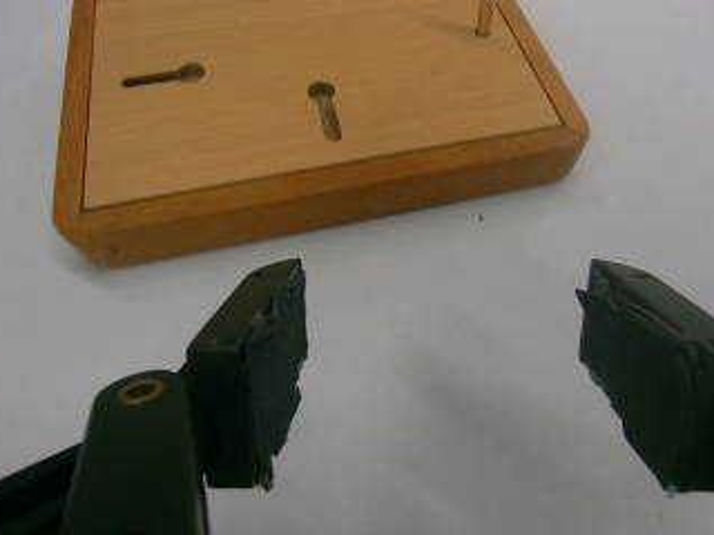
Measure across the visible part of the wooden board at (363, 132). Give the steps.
Physical span ≈ 17.3 cm
Edge pixels: (61, 132), (585, 132)
Span in the image = 585 - 61 = 524 px
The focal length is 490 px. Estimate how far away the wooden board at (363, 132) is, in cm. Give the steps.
Distance = focal length * physical span / span in the image = 490 * 17.3 / 524 = 16.2 cm
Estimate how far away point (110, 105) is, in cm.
16.0
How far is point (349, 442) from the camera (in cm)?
13.5
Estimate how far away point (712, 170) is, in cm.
18.6
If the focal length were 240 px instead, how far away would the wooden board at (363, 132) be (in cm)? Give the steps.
Distance = focal length * physical span / span in the image = 240 * 17.3 / 524 = 7.9 cm
